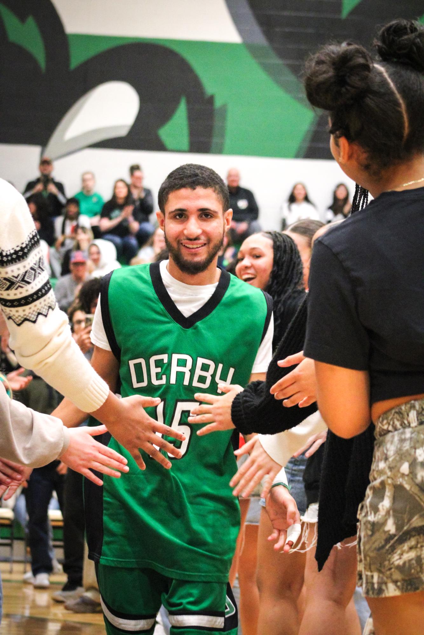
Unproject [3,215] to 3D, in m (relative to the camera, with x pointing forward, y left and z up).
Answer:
(1.72, 0.46, 0.23)

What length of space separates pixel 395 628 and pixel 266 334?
1445 mm

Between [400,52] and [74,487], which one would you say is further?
[74,487]

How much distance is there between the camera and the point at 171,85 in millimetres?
14156

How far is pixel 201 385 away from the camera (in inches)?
106

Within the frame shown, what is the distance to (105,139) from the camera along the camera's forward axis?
14.0m

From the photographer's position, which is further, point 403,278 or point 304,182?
point 304,182

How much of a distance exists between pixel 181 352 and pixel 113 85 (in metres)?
12.3

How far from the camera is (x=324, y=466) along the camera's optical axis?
78.1 inches

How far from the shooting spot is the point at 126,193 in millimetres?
13234

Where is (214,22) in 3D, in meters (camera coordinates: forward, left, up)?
(14.18, -0.04, 5.41)

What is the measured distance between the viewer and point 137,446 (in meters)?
2.44

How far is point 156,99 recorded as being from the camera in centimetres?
1412

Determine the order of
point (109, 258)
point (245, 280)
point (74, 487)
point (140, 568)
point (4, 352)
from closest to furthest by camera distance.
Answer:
point (140, 568) → point (245, 280) → point (74, 487) → point (4, 352) → point (109, 258)

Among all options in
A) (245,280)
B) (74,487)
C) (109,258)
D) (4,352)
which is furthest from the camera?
(109,258)

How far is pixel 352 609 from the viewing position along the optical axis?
3.04 metres

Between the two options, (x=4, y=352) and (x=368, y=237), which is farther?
(x=4, y=352)

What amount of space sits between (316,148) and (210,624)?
40.5 ft

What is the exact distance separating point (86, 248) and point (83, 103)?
3606 mm

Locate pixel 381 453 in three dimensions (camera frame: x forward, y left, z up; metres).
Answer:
(1.62, -0.36, -0.29)

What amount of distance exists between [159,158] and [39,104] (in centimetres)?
235

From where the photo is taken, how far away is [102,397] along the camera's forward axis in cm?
213

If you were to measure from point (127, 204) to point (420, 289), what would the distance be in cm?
1189
